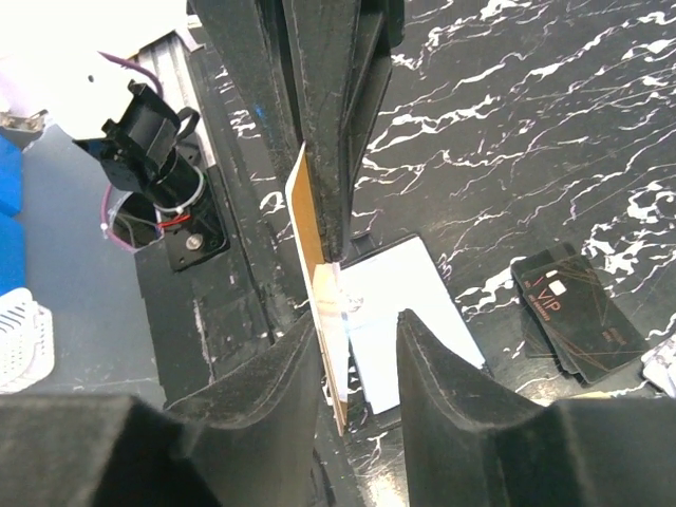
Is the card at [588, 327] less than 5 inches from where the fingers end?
no
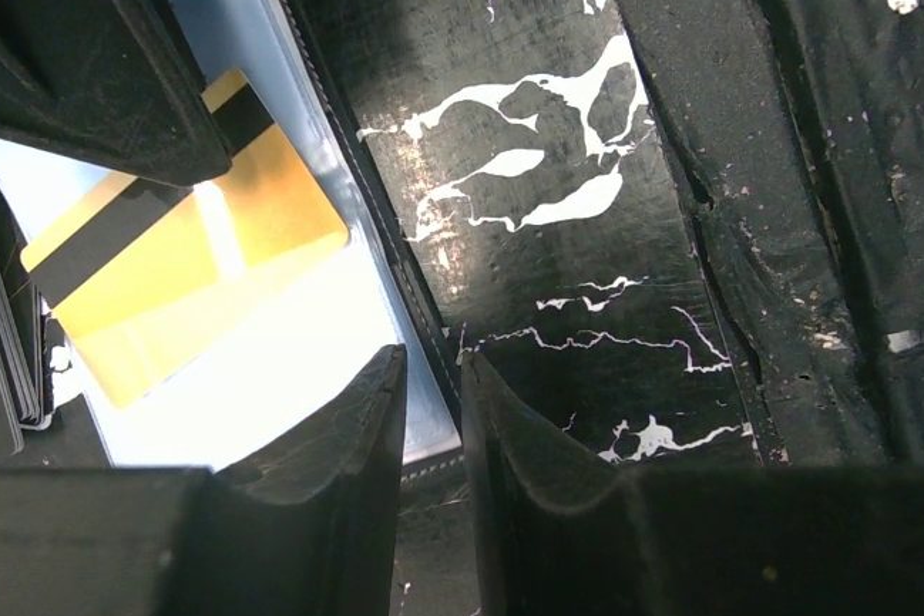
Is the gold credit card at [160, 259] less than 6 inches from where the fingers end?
yes
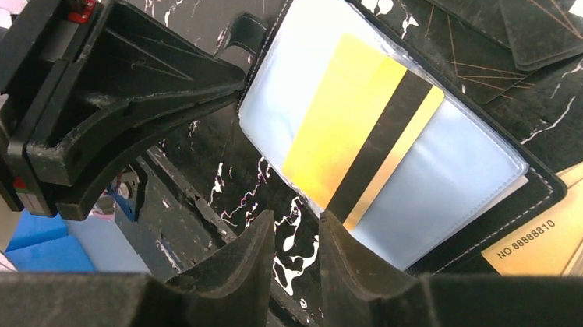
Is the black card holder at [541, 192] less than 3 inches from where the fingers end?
no
